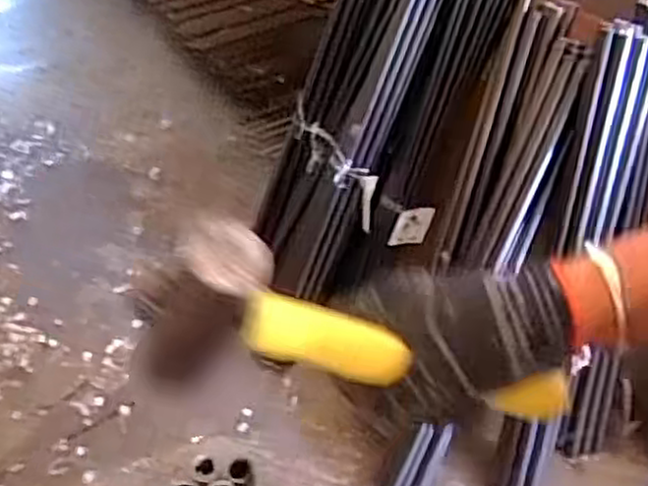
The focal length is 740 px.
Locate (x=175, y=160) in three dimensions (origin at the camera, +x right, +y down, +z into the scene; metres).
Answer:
(-0.407, -0.225, 2.025)

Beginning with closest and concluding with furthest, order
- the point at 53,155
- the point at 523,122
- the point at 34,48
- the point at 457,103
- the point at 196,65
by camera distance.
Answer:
1. the point at 523,122
2. the point at 457,103
3. the point at 53,155
4. the point at 196,65
5. the point at 34,48

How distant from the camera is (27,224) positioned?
179.0 cm

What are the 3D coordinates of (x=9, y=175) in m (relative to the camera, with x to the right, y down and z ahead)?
(-0.812, -0.174, 1.914)

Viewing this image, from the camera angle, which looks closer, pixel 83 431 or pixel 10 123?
pixel 83 431

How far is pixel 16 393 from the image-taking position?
4.831 feet

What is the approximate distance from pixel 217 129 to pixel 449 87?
3.160 ft

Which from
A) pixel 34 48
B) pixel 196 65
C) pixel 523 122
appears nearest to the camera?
pixel 523 122

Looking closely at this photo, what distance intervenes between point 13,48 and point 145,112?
20.76 inches

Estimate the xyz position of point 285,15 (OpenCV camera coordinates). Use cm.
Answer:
(-11.4, -67.7, 219.0)

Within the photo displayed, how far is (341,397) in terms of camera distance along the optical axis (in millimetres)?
1484

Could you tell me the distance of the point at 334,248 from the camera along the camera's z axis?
4.548 ft

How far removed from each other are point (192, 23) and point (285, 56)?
14.76 inches

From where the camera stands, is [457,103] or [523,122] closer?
[523,122]

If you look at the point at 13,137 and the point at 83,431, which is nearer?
the point at 83,431

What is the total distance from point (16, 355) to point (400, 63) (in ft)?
3.21

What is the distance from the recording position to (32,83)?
2261 mm

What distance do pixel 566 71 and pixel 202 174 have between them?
108.1cm

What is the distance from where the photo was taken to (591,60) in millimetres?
1101

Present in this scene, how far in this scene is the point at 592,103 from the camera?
1.11 meters

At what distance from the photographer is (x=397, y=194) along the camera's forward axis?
1.40 metres

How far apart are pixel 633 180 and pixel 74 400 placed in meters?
1.11

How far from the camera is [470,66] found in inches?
51.31
